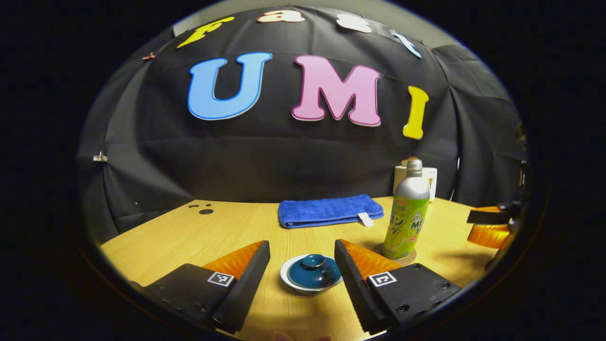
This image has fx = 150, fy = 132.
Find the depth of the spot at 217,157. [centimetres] 50 cm
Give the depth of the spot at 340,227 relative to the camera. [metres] 0.37 m
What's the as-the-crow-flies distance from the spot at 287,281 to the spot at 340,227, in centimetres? 26 cm
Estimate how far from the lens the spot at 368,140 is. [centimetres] 58 cm
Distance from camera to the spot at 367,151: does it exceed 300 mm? yes
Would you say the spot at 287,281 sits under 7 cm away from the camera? no
